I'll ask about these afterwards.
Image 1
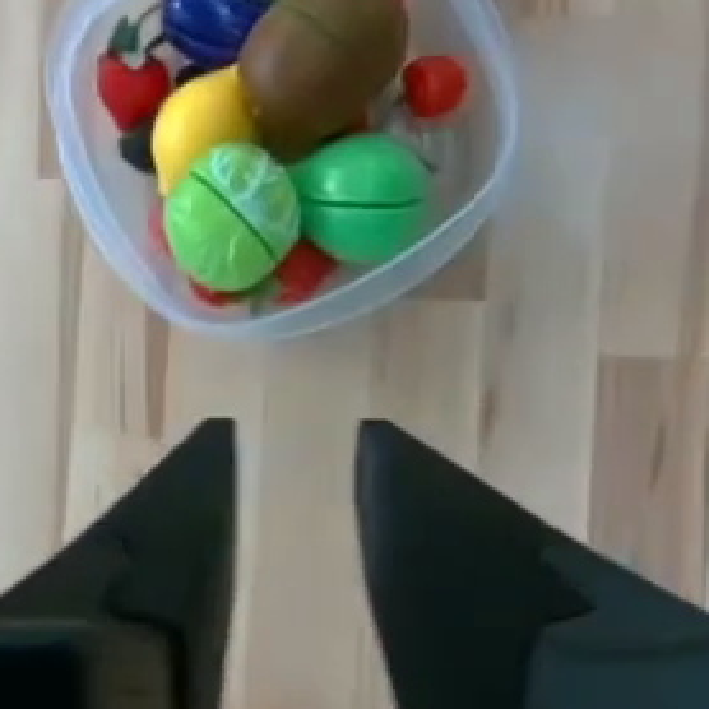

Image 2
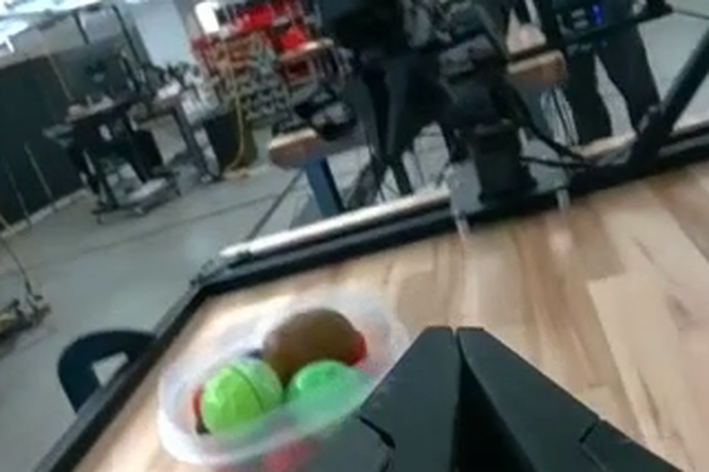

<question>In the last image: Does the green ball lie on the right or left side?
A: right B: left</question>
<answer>B</answer>
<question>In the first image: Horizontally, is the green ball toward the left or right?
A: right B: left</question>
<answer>B</answer>
